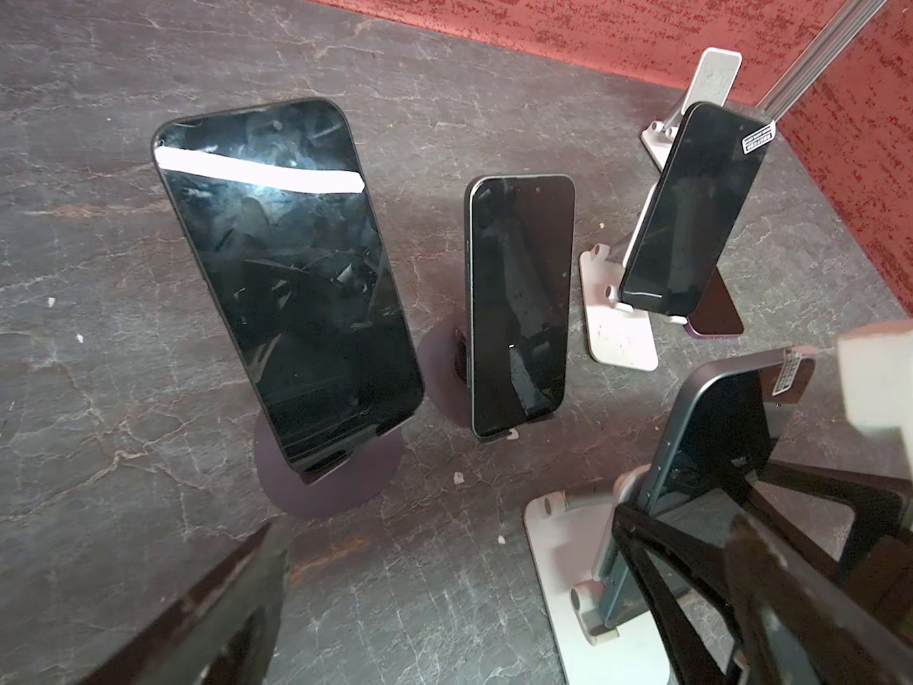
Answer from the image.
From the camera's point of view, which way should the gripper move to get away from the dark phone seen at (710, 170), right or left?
Left
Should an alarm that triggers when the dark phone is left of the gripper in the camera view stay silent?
Yes
